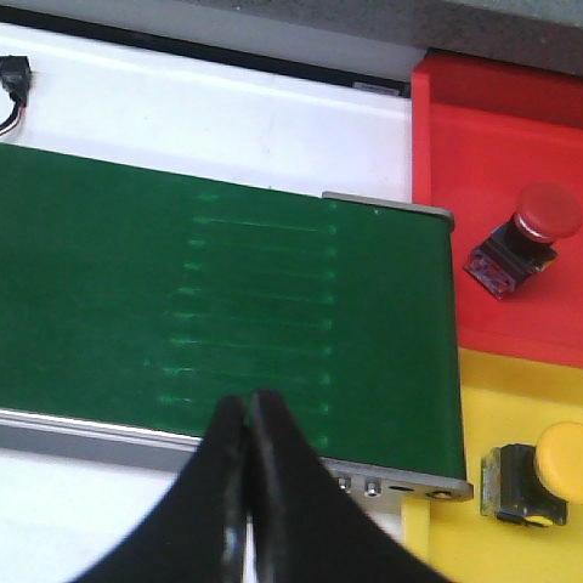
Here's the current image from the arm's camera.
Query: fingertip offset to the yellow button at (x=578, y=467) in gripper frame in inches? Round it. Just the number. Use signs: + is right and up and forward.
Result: 6, -4, 5
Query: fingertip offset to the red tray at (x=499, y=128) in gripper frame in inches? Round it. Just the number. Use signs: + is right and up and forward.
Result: 8, 1, 16
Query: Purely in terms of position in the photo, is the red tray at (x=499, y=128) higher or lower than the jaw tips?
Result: higher
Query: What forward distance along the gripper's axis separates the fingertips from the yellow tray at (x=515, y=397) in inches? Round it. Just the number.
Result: 9
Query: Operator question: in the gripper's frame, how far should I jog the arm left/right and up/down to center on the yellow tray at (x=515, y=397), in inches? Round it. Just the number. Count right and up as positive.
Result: 6, -5
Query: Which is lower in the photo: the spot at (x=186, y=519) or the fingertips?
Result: the spot at (x=186, y=519)
